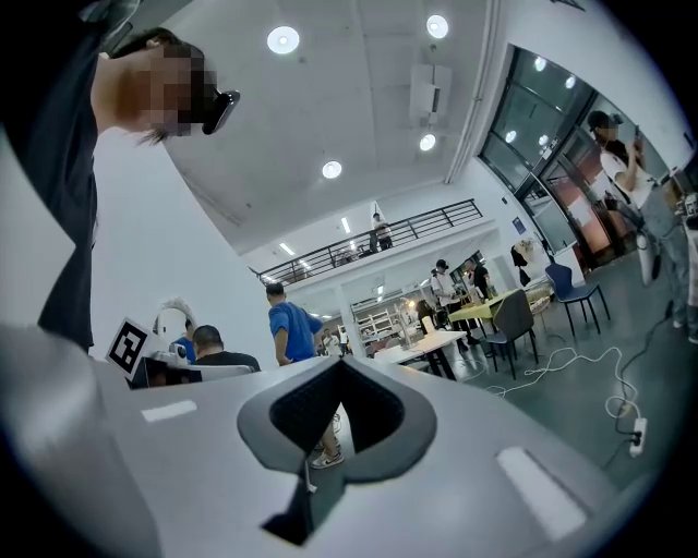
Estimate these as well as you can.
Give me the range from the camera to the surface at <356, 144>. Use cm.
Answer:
419.7
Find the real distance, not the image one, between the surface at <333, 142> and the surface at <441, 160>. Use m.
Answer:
3.962
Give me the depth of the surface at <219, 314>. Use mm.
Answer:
1489
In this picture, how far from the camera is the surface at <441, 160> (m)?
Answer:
4.815
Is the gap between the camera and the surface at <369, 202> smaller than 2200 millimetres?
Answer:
No.
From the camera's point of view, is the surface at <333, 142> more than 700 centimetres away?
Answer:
No.
